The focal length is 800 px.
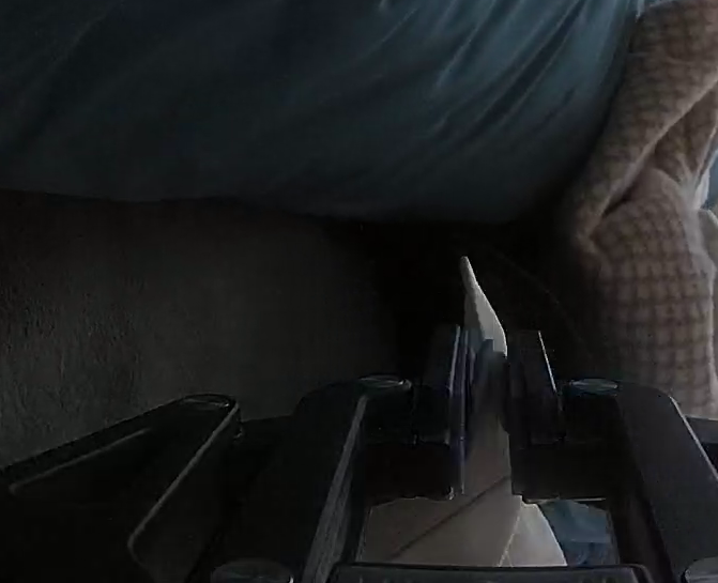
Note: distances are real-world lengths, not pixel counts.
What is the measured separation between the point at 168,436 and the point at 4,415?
0.528ft

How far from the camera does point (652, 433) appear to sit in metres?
0.09

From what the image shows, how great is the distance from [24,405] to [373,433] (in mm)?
169

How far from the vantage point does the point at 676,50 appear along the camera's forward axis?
441 millimetres

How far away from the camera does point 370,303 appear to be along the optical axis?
1.270 ft

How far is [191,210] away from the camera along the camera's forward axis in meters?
0.32

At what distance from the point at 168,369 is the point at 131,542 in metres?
0.22

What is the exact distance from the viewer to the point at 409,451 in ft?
0.35

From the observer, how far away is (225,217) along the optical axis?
1.108 feet

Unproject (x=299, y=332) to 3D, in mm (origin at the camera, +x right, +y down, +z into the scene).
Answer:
(-26, 18, 343)

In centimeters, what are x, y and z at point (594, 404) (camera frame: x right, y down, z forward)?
(3.1, 1.6, 10.6)

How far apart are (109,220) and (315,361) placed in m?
0.11

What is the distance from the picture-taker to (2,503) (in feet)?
0.24

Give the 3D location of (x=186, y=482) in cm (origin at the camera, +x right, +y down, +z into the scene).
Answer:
(-1.9, 2.1, 8.5)

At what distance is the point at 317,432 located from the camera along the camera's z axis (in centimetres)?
9.7

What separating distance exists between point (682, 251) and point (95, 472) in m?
0.41

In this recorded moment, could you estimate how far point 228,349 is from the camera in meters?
0.31
